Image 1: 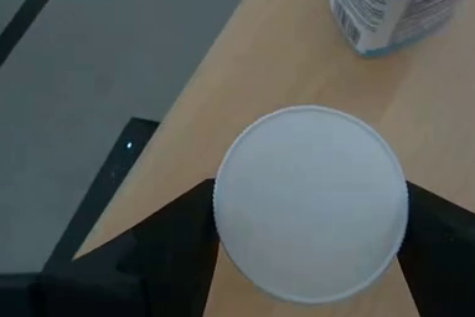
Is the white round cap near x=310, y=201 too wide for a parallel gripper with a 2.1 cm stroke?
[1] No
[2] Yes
[2]
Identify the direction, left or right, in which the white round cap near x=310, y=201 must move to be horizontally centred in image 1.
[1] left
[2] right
[1]
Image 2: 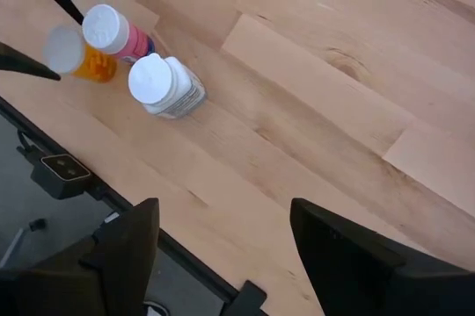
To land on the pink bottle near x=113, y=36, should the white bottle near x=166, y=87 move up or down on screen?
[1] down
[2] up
[2]
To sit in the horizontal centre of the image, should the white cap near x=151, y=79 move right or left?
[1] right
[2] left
[1]
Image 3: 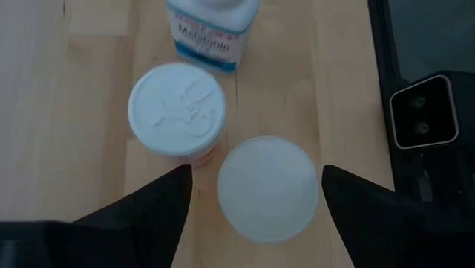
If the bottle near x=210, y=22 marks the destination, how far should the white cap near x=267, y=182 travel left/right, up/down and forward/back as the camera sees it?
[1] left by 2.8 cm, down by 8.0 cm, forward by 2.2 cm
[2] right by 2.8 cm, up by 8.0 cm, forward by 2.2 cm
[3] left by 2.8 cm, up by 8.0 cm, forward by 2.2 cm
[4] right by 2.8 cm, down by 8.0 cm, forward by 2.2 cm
[3]
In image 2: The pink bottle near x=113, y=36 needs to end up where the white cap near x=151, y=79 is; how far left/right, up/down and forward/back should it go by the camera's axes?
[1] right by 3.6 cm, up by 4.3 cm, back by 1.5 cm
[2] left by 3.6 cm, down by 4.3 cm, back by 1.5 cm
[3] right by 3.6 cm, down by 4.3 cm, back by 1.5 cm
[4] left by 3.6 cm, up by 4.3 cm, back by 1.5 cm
[3]
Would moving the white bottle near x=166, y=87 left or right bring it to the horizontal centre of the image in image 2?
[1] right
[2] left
[1]
